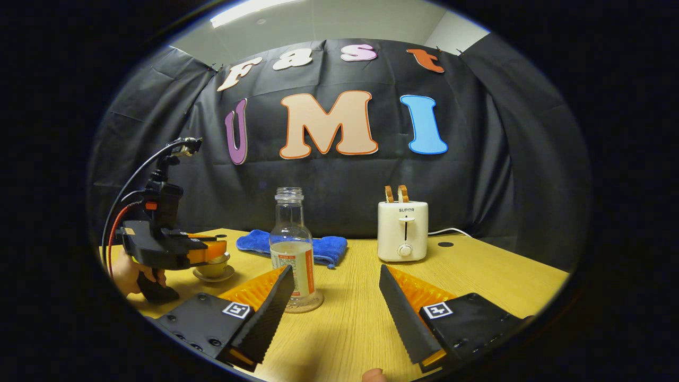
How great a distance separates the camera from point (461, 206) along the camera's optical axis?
562 millimetres

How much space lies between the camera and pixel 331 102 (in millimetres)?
612

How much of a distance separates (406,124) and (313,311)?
714mm

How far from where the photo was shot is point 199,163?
2.255 ft

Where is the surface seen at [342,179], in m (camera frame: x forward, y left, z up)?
(0.628, -0.008, 0.066)

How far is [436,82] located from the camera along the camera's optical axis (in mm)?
559

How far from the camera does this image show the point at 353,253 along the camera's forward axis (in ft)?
1.617

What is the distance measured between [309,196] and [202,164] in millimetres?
665

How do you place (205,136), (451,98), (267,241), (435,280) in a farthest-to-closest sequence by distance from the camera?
(205,136)
(451,98)
(267,241)
(435,280)

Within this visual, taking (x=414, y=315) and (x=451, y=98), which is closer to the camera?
(x=414, y=315)

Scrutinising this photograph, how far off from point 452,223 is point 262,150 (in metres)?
0.872

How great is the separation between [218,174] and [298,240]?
2.458ft

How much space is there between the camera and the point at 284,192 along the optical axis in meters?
0.230

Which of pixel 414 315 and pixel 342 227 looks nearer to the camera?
pixel 414 315

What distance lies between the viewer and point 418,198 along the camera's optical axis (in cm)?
59.0

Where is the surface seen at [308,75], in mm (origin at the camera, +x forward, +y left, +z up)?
(622, 158, 662)

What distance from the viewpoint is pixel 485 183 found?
52.2 cm

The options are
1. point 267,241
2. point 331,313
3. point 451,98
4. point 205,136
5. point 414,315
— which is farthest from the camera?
point 205,136

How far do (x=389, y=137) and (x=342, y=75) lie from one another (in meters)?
0.427

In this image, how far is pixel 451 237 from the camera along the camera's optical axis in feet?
1.832

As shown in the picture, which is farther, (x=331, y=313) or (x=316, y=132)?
(x=316, y=132)

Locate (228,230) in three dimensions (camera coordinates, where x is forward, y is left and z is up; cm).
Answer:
(69.1, 55.4, -19.8)

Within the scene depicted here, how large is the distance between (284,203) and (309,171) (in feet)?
1.426
